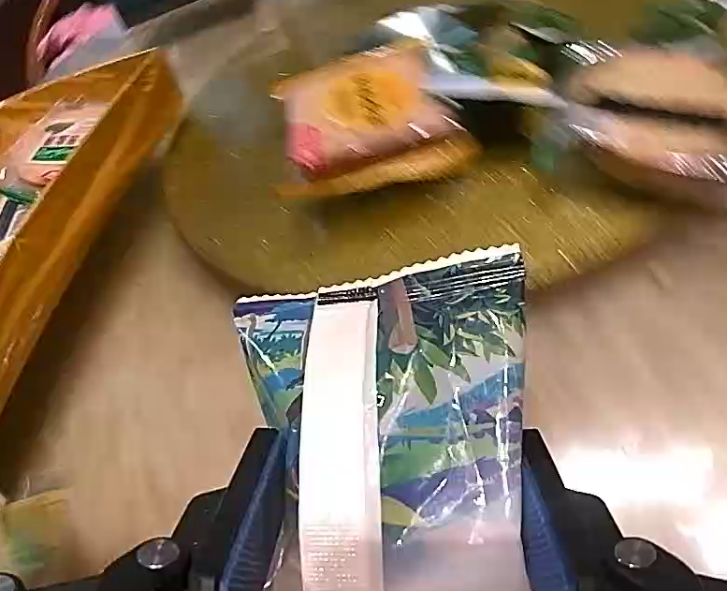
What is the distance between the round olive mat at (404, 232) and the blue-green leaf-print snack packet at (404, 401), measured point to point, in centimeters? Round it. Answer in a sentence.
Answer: The Euclidean distance from the round olive mat at (404, 232) to the blue-green leaf-print snack packet at (404, 401) measures 12 cm.
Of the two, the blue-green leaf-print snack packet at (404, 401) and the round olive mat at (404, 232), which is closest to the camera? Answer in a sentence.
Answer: Looking at the blue-green leaf-print snack packet at (404, 401) and the round olive mat at (404, 232), what sits nearer the lens is the blue-green leaf-print snack packet.
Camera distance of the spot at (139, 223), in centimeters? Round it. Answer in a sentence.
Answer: From where the picture was taken, the spot at (139, 223) is about 33 cm away.
